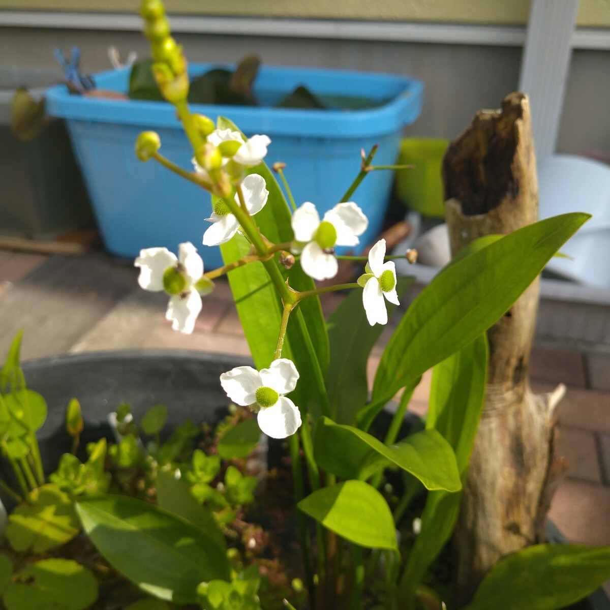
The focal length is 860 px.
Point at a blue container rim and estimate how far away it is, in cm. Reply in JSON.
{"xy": [262, 115], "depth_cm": 111.4}
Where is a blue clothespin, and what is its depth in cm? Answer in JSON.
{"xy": [73, 70], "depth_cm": 121.5}
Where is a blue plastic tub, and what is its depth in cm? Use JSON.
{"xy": [290, 133], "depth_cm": 112.0}
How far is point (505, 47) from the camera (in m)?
1.33
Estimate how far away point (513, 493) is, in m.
0.74
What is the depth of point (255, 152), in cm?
56.1
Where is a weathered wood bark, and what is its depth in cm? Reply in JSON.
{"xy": [509, 397], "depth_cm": 74.4}
